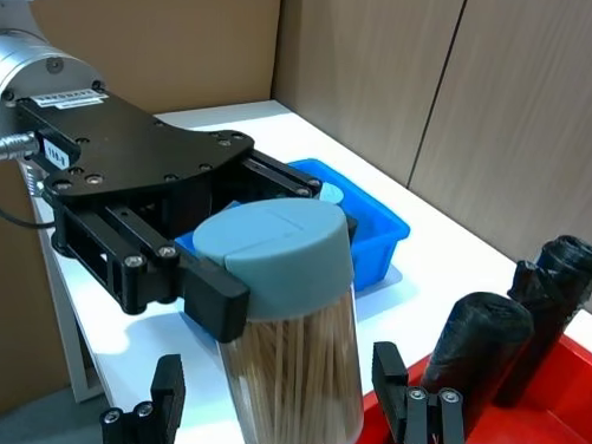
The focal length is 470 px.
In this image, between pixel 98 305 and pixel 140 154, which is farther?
pixel 98 305

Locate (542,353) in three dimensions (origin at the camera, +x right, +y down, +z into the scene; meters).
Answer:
(0.195, 0.104, 0.379)

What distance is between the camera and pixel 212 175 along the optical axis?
174 millimetres

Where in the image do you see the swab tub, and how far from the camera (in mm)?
[292,370], 142 mm

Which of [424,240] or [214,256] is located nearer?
[214,256]

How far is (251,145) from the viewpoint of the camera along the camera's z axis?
0.644ft

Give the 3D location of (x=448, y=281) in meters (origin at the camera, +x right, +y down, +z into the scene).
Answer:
(0.179, 0.070, 0.560)

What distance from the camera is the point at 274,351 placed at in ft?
0.457

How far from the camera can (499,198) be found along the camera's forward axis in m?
0.609

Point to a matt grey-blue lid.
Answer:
[275,253]

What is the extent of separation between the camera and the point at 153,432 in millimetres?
132

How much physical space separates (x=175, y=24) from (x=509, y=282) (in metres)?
0.639

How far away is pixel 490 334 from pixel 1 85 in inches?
10.84

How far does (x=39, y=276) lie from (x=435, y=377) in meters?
0.790

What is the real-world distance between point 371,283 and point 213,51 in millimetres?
536

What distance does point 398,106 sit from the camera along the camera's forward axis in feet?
2.319

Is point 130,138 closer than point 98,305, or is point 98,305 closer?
point 130,138

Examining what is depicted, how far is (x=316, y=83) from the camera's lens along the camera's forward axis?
849mm

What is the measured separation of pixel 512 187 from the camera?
0.592 m
